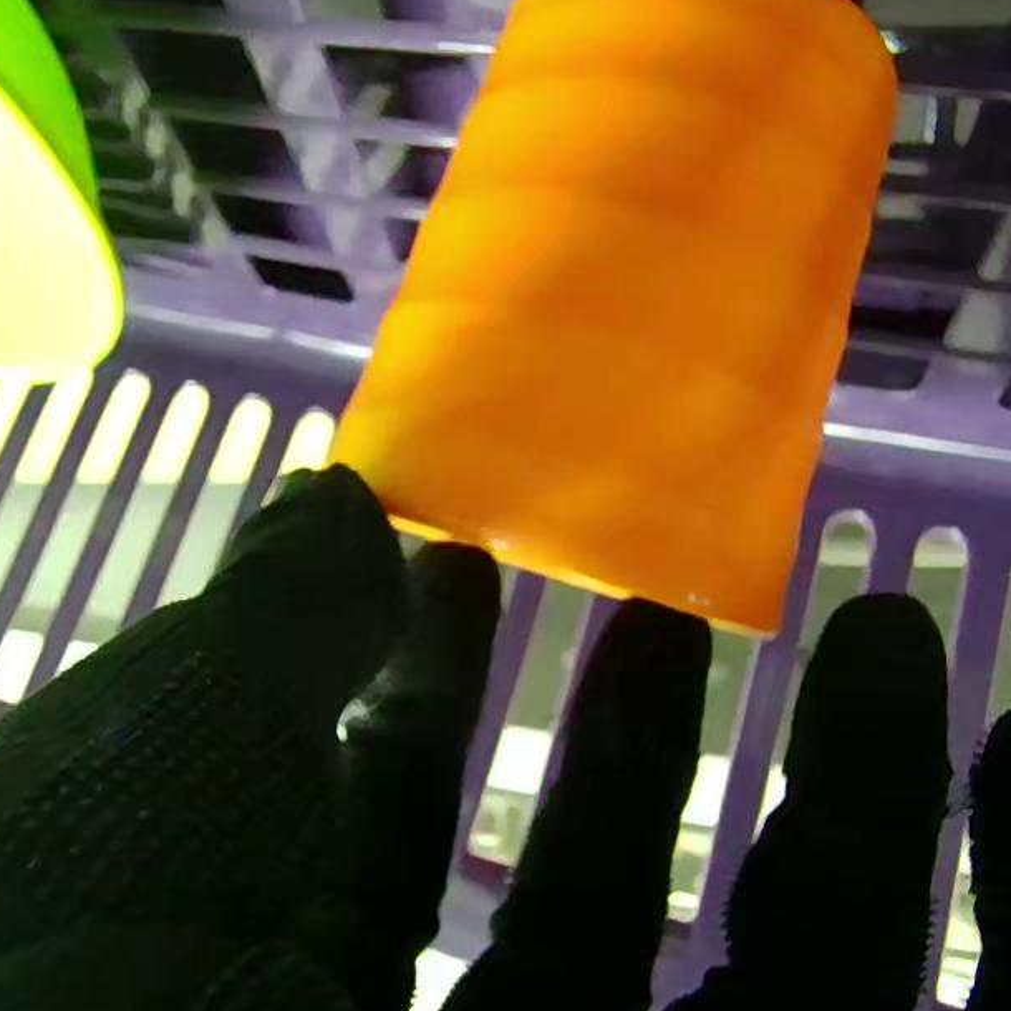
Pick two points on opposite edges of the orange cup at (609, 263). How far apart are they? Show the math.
Real size: about 6.1 cm
Edges: (426, 217), (847, 323)
Apparent size = sqrt((847 - 426)^2 + (323 - 217)^2) = 434 px
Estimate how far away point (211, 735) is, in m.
0.070
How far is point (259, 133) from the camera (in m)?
0.190
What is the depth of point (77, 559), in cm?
25.2
